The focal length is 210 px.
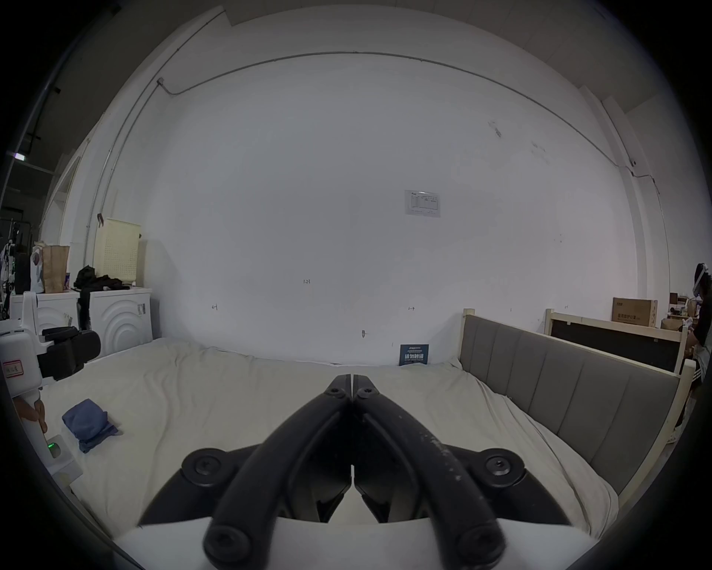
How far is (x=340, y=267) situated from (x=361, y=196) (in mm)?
436

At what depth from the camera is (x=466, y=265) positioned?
1.178m

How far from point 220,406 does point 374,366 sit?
2.629ft

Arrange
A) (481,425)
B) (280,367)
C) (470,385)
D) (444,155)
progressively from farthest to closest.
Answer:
(444,155) > (280,367) > (470,385) > (481,425)

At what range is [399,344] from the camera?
3.872 feet

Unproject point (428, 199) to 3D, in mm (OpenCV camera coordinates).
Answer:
(440, -524, 1173)

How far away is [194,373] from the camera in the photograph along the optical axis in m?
0.716

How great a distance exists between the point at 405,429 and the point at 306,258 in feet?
3.865

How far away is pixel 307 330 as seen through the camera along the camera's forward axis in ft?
3.867

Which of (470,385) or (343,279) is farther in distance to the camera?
(343,279)

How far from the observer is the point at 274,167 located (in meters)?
1.171

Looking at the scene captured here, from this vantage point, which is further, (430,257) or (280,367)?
(430,257)

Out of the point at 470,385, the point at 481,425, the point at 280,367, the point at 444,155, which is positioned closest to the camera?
the point at 481,425

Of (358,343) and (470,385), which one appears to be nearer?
(470,385)

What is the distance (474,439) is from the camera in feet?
1.452

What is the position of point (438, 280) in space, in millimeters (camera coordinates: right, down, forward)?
(485, -29, 1180)

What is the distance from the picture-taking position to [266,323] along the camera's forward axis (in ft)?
3.863

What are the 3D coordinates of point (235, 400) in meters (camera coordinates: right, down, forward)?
(-0.445, 0.421, 0.619)

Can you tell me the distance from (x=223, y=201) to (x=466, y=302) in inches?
67.57

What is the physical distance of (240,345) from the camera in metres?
1.175

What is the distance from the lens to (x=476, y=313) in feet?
3.871

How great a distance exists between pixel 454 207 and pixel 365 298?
79.8cm

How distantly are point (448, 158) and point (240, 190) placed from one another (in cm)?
140.6
